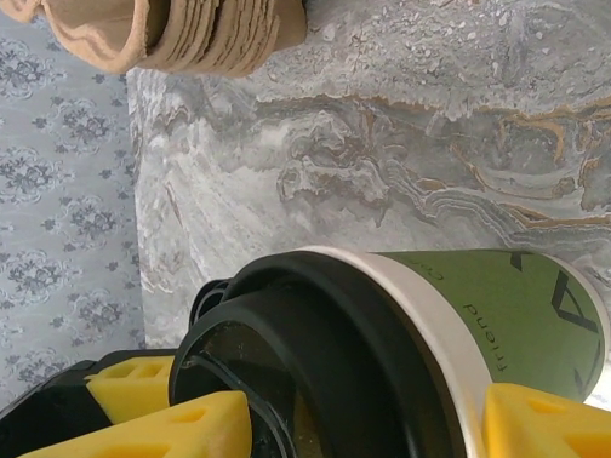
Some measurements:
Report fingertip-to-cup at (504, 314) range. Answer in a sentence.
From the fingertips, the distance to the cup at (504, 314) comes to 4.9 centimetres.

